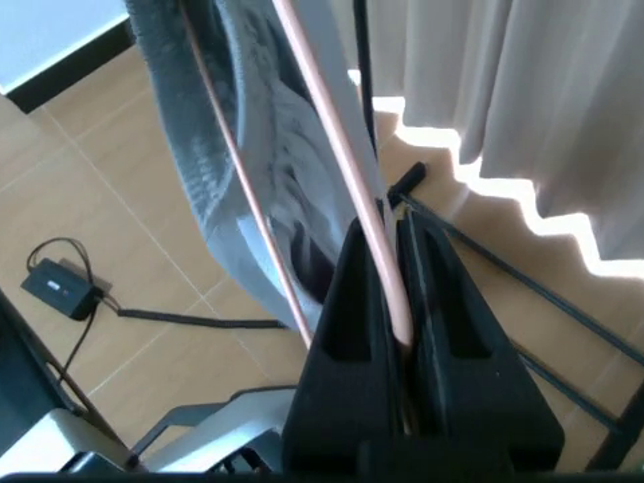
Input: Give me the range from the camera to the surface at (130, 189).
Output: 135.4 centimetres
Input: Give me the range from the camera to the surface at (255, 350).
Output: 106.2 centimetres
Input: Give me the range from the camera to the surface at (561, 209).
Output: 99.4 centimetres
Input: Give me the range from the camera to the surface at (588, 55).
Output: 69.7 centimetres
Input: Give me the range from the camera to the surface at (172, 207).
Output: 129.1 centimetres
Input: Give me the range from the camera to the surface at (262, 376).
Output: 103.3 centimetres
